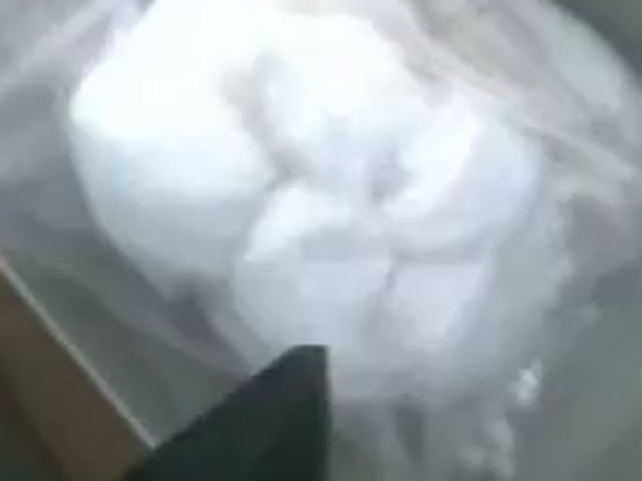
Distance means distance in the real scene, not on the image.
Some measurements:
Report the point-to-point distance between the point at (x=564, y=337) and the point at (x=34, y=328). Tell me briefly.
My estimate is 10.6 centimetres.

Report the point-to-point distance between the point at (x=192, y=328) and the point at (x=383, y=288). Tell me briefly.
My estimate is 3.7 centimetres.

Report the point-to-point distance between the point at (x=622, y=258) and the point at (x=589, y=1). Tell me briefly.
My estimate is 5.9 centimetres.

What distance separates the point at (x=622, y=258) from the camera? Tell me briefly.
Estimated at 19.3 centimetres.

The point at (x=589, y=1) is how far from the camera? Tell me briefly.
Its depth is about 21.1 centimetres.

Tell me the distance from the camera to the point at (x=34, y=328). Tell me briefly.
20.2 centimetres or so.

